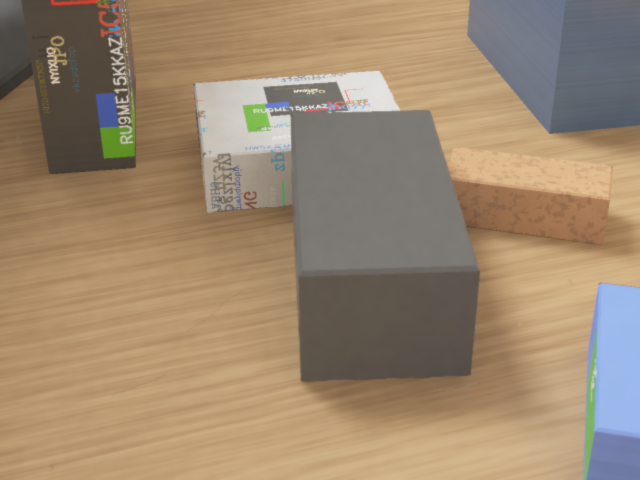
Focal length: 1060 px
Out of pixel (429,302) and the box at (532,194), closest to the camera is pixel (429,302).
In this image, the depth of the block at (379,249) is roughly 33.0 cm.
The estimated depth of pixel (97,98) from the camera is 44.5 cm.
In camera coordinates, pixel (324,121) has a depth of 40.6 cm.
